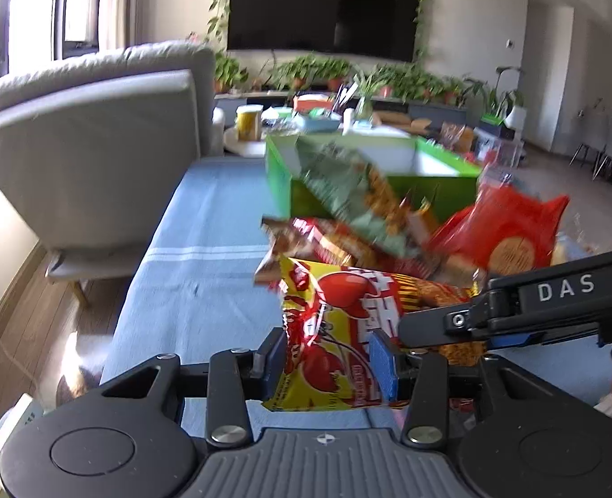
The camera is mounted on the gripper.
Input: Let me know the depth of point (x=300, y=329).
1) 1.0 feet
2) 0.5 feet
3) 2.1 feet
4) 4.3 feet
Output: 2)
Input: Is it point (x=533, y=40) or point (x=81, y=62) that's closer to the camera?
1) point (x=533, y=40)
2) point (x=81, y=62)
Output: 2)
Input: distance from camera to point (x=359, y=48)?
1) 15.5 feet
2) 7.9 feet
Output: 2)
